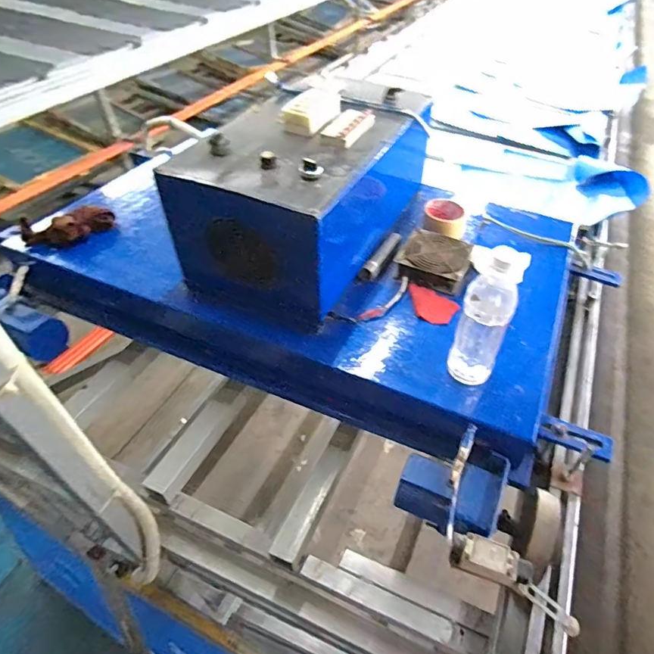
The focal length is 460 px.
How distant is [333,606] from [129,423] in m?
1.220

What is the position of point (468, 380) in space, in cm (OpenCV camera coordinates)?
(20.5, 7.7, 62.9)

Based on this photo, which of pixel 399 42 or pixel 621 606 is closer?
pixel 621 606

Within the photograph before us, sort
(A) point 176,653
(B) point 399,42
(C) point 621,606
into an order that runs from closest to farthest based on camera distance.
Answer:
(A) point 176,653 < (C) point 621,606 < (B) point 399,42

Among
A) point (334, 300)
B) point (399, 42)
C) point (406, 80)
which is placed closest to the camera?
point (334, 300)

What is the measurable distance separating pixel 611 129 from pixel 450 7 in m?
1.411

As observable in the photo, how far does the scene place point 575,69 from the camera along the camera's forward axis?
1.869 meters

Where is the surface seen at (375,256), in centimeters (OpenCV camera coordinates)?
(9.0, -12.2, 79.1)

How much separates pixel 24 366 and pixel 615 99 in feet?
6.642

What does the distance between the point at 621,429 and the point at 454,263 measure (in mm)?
1197

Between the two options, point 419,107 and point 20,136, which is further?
point 20,136

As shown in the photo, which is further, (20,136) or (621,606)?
(20,136)

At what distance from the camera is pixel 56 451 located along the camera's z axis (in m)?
0.516

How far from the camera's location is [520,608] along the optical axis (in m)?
0.537

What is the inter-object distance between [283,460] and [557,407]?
3.188 feet

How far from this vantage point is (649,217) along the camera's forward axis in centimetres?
232.4

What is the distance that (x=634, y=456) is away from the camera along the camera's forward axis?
1.373m

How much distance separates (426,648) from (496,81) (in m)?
2.006

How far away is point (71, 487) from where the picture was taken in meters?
0.553

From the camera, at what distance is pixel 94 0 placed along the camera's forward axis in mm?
2266

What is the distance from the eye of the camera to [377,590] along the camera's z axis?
0.615 meters

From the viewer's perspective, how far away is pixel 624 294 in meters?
1.935

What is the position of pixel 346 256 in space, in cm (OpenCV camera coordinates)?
(3.9, -12.0, 78.5)
